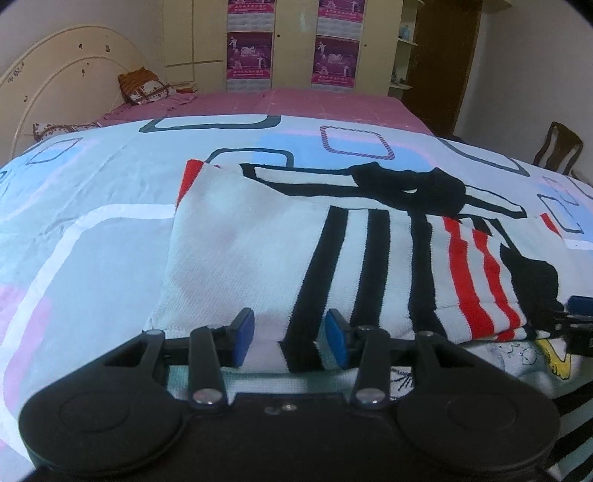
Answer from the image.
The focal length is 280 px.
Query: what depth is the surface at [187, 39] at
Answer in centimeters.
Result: Approx. 174.7 centimeters
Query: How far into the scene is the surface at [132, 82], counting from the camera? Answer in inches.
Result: Approx. 52.2 inches
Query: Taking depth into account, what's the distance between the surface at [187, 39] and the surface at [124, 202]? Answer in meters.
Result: Approx. 2.444 meters
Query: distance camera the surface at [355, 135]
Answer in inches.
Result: Approx. 16.2 inches
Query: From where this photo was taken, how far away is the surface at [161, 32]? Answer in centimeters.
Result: Approx. 161.6 centimeters
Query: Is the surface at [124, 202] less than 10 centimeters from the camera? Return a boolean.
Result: False
